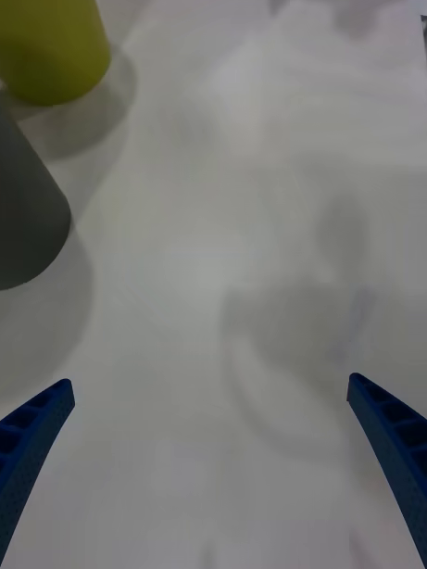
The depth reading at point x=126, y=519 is 32.1cm.
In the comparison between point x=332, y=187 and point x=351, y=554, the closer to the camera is point x=351, y=554.
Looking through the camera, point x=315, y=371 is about 34.4cm away.
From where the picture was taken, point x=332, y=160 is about 41.9cm away.
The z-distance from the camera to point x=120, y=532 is 31.9cm.
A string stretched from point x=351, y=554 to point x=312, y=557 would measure 3.2cm.
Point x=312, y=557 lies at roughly 29.6cm from the camera.
